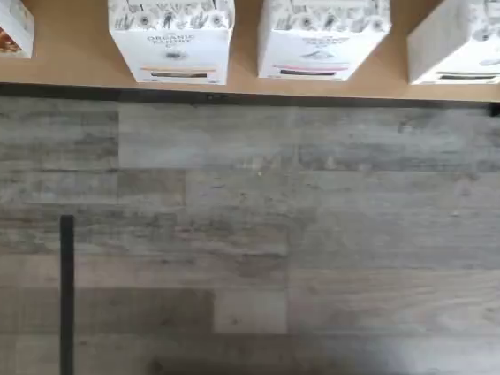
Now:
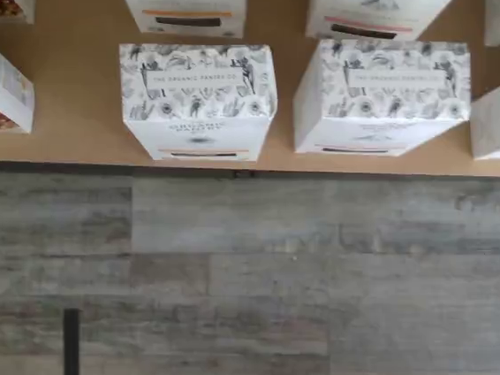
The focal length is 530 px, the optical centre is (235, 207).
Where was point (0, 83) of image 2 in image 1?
[6, 7]
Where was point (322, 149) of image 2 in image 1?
[280, 71]
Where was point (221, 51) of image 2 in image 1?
out of view
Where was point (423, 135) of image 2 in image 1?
[358, 53]
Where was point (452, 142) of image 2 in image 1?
[392, 70]
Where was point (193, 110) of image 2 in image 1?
[166, 22]
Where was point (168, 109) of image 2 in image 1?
[145, 21]
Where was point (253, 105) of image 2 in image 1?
[215, 18]
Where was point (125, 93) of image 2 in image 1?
[111, 7]
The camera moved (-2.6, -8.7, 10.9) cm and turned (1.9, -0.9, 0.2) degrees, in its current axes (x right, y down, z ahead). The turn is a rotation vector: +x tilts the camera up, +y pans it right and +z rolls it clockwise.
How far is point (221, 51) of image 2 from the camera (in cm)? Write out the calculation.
In image 1: out of view, so can't triangulate
Depth by eye ~ 42.5 cm
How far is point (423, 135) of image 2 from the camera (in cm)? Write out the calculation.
In image 1: (358, 53)
Lens distortion: small
With the camera's turn undone = (358, 53) rotated by (-1.9, 0.9, -0.2) degrees = (365, 71)
Disparity in y = 71 - 135 = -64 px
Pixels from centre = 71 - 207 = -136 px
Depth = (focal length * move down - pixels from centre * move ahead) / disparity = (530 * (-8.7) - (-136) * 10.9) / (-64) = (-4611 - (-1482.4)) / (-64) = -3128.6 / (-64) = 48.9 cm
